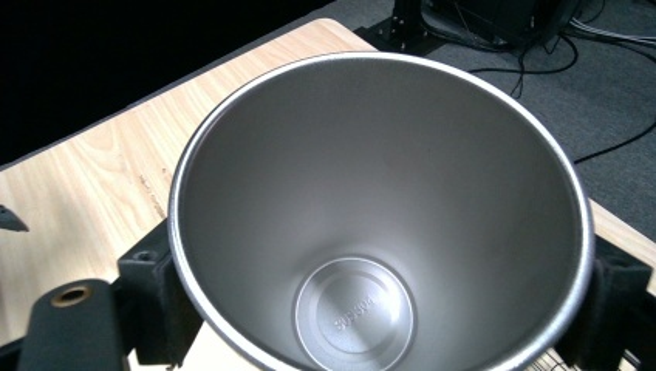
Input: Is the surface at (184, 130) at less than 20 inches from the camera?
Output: Yes
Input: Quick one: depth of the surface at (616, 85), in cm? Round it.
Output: 131 centimetres
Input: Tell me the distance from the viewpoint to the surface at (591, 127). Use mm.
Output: 1207 millimetres
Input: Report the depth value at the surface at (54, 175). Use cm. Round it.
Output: 37 centimetres
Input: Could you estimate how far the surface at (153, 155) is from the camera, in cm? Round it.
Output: 38 centimetres
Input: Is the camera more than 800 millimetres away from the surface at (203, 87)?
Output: No
